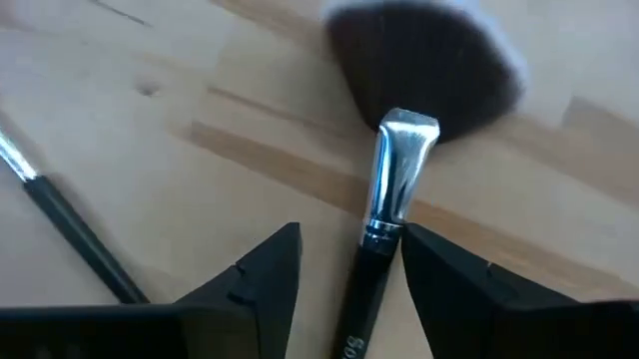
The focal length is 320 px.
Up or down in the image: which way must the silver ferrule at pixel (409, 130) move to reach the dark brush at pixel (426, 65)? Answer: up
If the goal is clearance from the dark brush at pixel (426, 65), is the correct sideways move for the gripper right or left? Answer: left
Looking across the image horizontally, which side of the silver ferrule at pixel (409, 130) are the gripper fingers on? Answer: left
